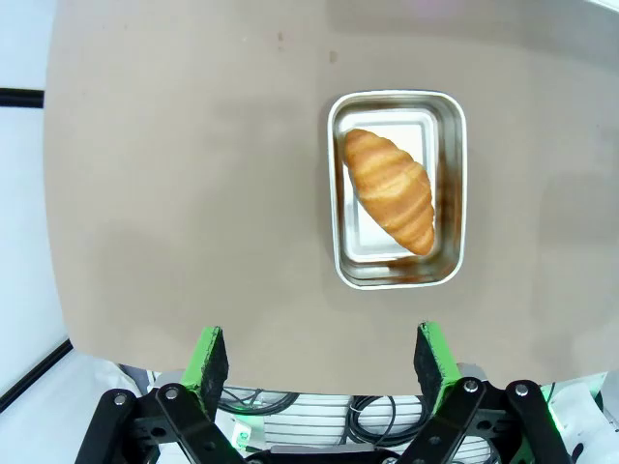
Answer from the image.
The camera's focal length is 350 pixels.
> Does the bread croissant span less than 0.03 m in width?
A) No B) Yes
A
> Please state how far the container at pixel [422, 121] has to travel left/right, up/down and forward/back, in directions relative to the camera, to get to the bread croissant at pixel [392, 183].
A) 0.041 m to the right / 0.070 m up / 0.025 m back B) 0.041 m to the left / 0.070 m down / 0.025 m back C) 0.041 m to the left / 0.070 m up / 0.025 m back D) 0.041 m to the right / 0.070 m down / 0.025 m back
B
